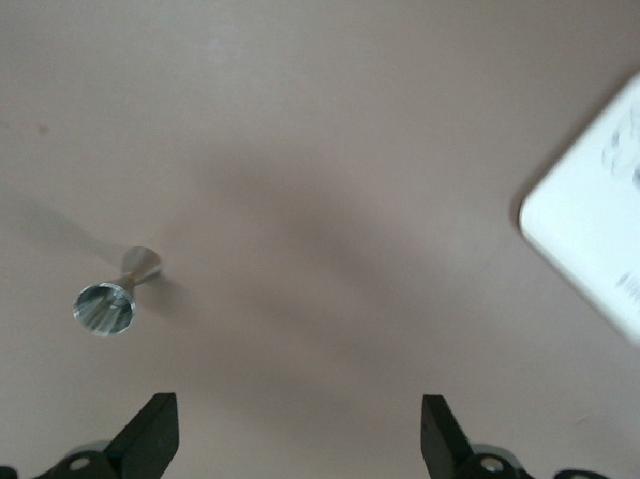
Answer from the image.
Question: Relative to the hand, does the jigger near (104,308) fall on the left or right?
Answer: left

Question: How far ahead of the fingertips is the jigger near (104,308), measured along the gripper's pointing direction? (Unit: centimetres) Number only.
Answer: 20.0

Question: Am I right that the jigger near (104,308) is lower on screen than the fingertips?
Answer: no

